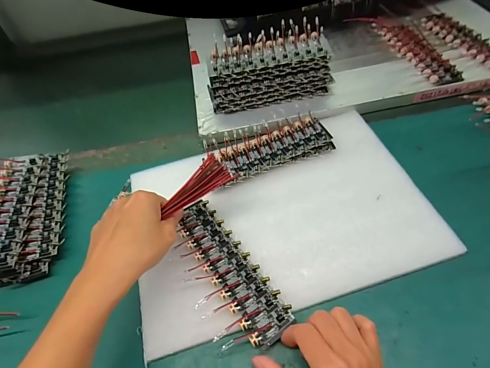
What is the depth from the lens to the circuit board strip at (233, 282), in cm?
29.4
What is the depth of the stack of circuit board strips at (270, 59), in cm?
41.9
